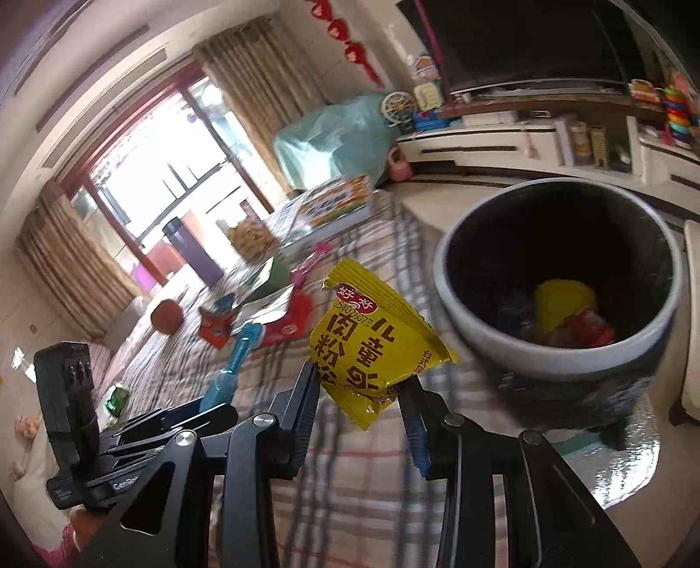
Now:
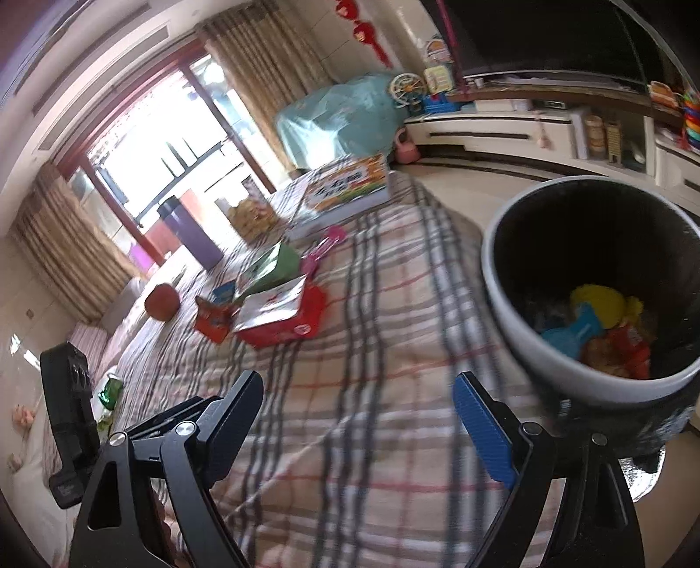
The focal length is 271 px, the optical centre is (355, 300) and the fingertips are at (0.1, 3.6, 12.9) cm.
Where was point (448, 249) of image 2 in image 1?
[412, 256]
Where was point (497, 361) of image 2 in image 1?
[445, 344]
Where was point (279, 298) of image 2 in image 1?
[271, 304]
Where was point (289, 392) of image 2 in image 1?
[278, 383]
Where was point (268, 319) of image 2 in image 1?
[261, 322]
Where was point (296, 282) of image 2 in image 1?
[286, 289]
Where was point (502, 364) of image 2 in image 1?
[448, 345]
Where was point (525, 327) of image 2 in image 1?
[469, 315]
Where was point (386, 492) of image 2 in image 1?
[352, 459]
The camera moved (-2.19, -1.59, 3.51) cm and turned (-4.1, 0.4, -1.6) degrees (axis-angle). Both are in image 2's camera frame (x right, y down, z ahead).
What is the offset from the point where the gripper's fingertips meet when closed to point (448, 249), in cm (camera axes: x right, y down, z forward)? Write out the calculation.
Same point in image 1: (412, 256)
Lens distortion: too large to triangulate
Depth by eye ≈ 19.8 cm
Right of the camera ≈ 7.2 cm
Down from the camera ≈ -3.9 cm
Offset = (right, down, depth) - fingertips = (7.2, -3.9, 19.8) - (0.1, 3.6, 12.9) = (7.1, -7.5, 6.9) cm
Between the fingers? no
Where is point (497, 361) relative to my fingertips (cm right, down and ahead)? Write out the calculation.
Same point in image 1: (445, 344)
Lens distortion: too large to triangulate
Depth by eye ≈ 12.9 cm
Right of the camera ≈ 7.6 cm
Down from the camera ≈ 3.3 cm
Offset = (right, down, depth) - fingertips = (7.6, 3.3, 12.9) - (0.1, 3.6, 12.9) = (7.5, -0.3, 0.0) cm
Between the fingers? no
